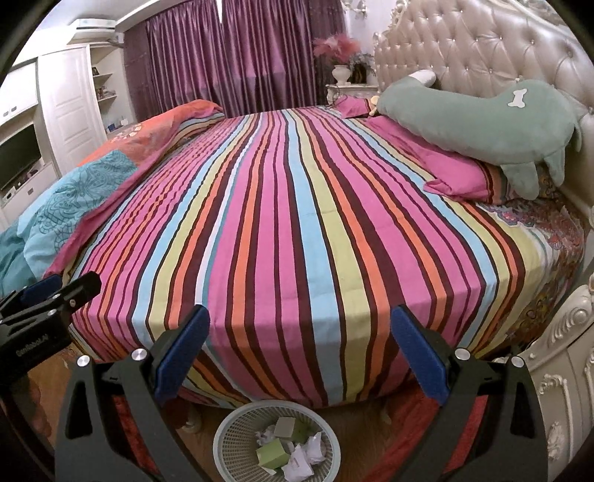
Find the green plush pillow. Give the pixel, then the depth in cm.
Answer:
(479, 122), 32.2 cm

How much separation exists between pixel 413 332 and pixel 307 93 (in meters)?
3.045

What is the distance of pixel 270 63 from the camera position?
7.023 feet

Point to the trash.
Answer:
(293,448)

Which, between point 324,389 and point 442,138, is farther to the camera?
point 442,138

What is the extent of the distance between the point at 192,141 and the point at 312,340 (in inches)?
45.25

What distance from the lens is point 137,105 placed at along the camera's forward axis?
209.0 cm

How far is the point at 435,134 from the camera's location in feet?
1.401

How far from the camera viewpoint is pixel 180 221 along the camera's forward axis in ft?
1.376

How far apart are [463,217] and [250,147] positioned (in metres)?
0.685

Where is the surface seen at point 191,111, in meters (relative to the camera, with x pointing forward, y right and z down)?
(1.026, -0.626, -0.743)

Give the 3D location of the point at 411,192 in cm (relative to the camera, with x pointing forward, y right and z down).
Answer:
(41.5, 22.2, -10.1)

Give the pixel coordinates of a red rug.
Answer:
(409,436)

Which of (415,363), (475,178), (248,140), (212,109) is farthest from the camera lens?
(212,109)

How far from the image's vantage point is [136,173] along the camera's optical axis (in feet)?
2.055

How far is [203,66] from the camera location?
202.4 centimetres

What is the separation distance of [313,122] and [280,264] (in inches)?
34.80

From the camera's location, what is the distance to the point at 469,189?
0.361 meters

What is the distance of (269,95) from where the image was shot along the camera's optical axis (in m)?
2.407

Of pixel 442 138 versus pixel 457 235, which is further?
pixel 442 138
